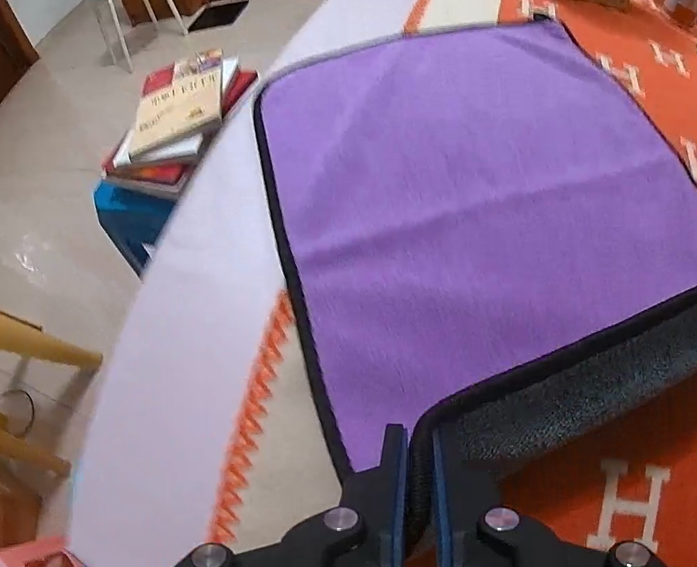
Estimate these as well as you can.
Query: How far from the camera would you say the spot at pixel <313, 299> is?
Result: About 21 centimetres
Query: Figure out whether the spot at pixel <128, 411> or the spot at pixel <95, 397> is nearer the camera.
Result: The spot at pixel <128, 411>
Query: Tell me the distance between the spot at pixel <182, 542> and the spot at pixel <435, 300>.
Result: About 18 centimetres
Query: Distance of the spot at pixel <435, 300> from the lens?
Result: About 20 centimetres
Query: Which lies at a shorter distance from the camera: the spot at pixel <182, 542> or the spot at pixel <137, 370>?
Result: The spot at pixel <182, 542>
